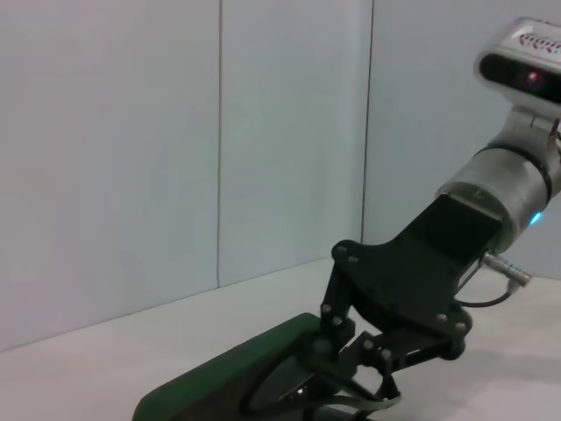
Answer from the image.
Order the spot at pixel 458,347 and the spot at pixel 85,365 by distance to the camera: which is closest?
Comparing the spot at pixel 458,347 and the spot at pixel 85,365, the smaller distance from the camera belongs to the spot at pixel 458,347.
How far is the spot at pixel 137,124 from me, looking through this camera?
In this image, the depth of the spot at pixel 137,124 is roughly 22 inches.
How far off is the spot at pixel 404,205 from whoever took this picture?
The distance between the lens and the spot at pixel 404,205 is 37 inches.
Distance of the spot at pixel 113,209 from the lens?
Judging by eye, the spot at pixel 113,209 is 22 inches from the camera.
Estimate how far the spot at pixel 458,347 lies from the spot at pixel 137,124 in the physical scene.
The real-world distance between the spot at pixel 137,124 and the spot at pixel 458,347 is approximately 16 inches.
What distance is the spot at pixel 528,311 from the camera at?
The camera's distance to the spot at pixel 528,311 comes out to 26 inches.
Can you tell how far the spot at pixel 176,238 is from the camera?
The spot at pixel 176,238 has a depth from the camera of 24 inches.
